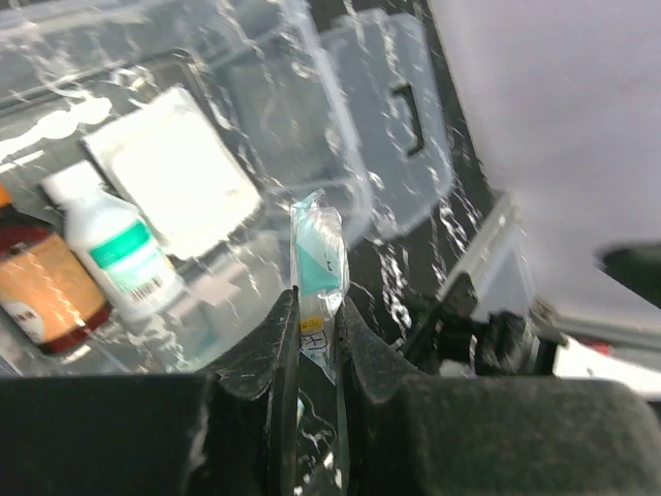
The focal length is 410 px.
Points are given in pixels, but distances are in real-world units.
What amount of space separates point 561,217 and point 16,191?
0.700m

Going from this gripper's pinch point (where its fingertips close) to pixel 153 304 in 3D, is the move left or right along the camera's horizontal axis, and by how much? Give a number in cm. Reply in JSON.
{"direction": "left", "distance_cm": 10.5}

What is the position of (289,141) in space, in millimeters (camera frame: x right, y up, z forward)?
(-31, 101, 374)

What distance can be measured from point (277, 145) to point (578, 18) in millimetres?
393

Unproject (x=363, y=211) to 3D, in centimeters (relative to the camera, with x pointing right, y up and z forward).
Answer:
(2.6, 2.6, 27.0)

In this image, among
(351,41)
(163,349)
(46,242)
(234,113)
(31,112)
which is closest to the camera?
(46,242)

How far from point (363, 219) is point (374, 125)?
21.6 centimetres

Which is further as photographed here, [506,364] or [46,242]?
[506,364]

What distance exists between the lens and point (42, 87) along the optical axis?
24.6cm

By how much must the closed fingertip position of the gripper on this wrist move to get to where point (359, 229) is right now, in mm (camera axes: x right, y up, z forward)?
(26, 33, 120)

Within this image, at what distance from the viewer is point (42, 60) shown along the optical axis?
9.66 inches

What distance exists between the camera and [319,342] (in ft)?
0.444

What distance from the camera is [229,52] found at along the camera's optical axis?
0.321 meters

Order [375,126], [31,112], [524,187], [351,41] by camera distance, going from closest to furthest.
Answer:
[31,112] → [351,41] → [375,126] → [524,187]

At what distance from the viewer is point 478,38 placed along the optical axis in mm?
542

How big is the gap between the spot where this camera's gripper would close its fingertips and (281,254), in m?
0.230

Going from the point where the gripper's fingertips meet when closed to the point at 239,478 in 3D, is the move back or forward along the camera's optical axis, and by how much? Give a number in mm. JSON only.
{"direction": "back", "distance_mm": 92}

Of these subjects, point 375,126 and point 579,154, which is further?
point 579,154

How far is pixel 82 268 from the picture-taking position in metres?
0.238

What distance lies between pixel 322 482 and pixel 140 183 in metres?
0.357

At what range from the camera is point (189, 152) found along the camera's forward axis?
0.300m

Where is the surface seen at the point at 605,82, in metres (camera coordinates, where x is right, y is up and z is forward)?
(0.346, 0.206, 0.490)

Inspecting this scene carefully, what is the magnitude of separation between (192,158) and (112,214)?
84 millimetres

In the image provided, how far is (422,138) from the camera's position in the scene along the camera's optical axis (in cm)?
47.1

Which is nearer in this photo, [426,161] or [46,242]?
[46,242]

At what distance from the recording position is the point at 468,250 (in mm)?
605

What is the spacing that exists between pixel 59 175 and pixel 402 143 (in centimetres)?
36.2
